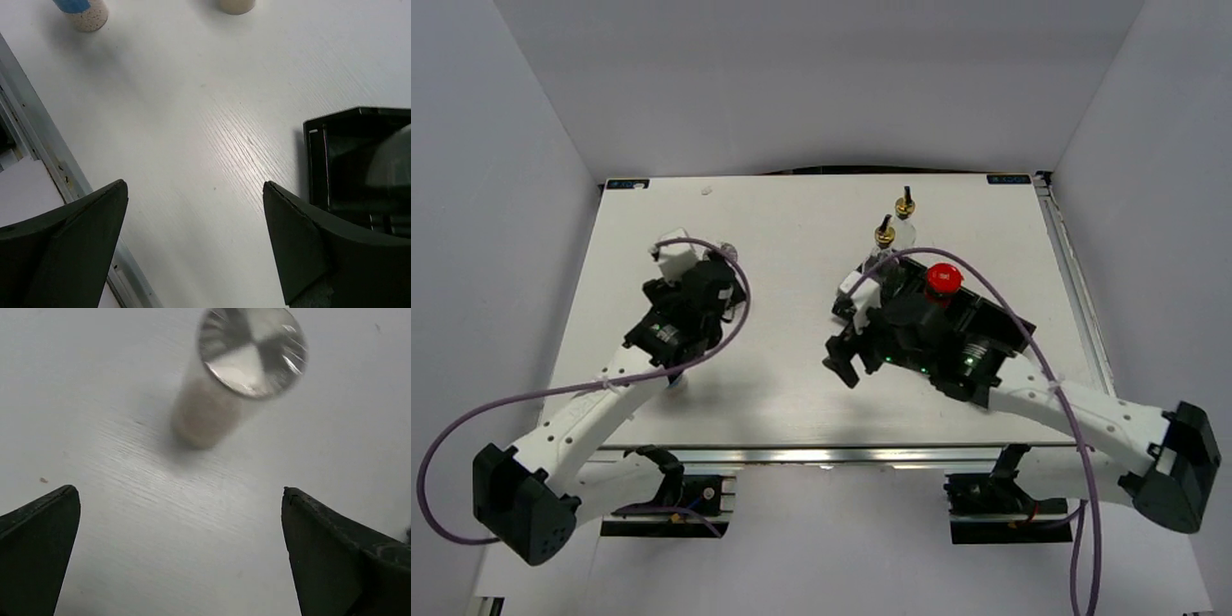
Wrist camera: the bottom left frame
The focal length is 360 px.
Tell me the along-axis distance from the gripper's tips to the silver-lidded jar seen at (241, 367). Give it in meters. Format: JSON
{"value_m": 0.093}
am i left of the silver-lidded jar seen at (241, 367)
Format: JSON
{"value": true}
